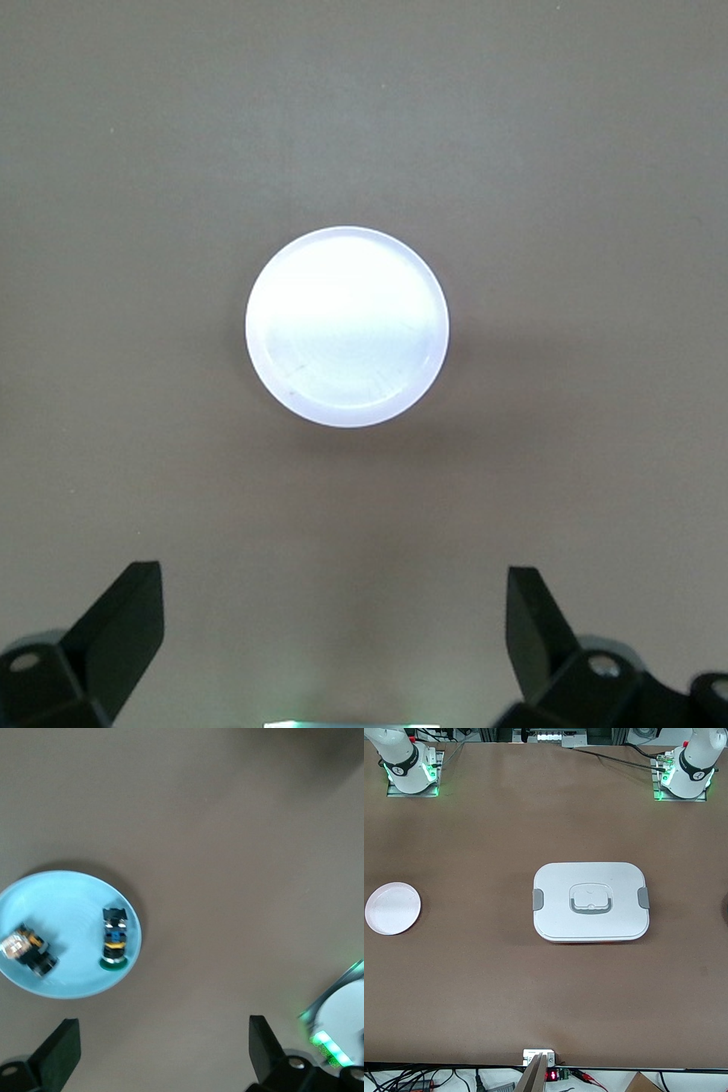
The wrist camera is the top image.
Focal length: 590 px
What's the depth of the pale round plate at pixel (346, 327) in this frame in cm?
54.8 cm
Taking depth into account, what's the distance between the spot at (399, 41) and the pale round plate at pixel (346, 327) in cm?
25.0 cm
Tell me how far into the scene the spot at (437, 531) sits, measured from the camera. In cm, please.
59.5 cm
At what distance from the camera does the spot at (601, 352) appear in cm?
55.2 cm
